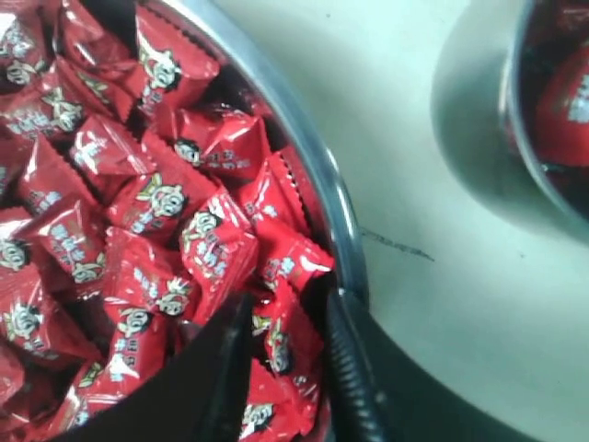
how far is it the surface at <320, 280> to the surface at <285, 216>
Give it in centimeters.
Roughly 2.4 cm

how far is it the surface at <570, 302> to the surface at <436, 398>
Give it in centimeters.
Roughly 10.8 cm

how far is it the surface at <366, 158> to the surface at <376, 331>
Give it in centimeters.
Roughly 7.6 cm

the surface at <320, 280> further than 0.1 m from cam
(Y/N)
Y

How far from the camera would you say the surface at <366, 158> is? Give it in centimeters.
Roughly 15.7 cm

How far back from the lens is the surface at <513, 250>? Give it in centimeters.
Roughly 15.4 cm

